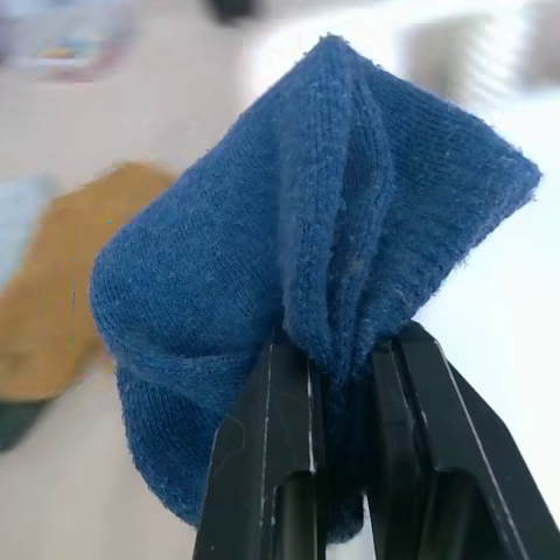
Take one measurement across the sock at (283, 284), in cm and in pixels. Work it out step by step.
Physical size: about 9.6 cm
Edges: (169, 507), (391, 76)
Size in the image = sqrt((391 - 169)^2 + (507 - 76)^2) = 485 px
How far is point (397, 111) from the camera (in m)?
0.085
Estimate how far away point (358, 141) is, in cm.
8.2
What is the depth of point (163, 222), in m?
0.106
